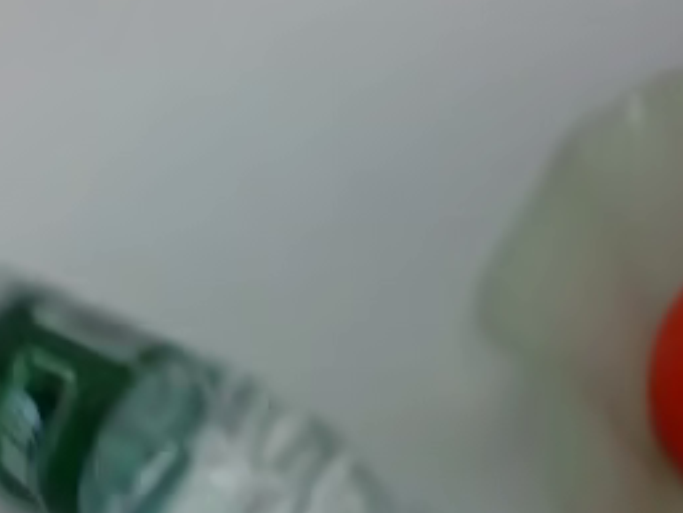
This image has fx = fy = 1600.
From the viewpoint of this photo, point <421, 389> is 18 inches away.
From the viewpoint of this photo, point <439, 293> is 19 inches away.
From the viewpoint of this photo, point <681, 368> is 16 inches away.
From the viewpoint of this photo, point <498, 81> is 22 inches away.
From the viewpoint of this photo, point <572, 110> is 21 inches away.
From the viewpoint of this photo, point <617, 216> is 17 inches away.
